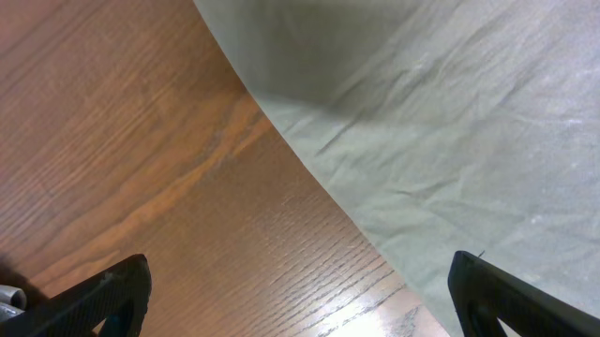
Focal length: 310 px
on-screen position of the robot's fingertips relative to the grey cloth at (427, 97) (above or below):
below
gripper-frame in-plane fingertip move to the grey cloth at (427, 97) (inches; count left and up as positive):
(-4, 1)
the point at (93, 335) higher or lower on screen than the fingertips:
lower
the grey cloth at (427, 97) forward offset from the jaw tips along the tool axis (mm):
139
